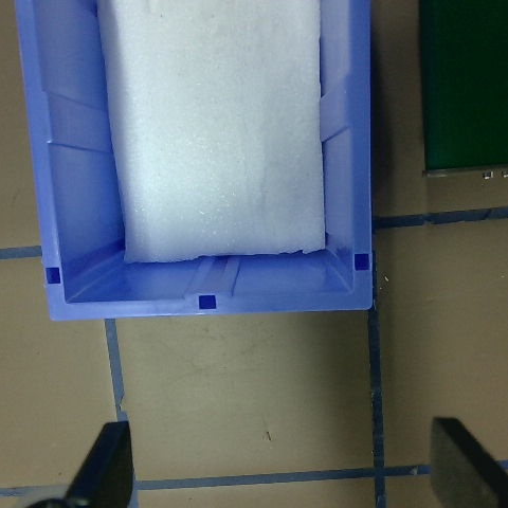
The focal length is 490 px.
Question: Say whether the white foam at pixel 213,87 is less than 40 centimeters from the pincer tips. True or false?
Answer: true

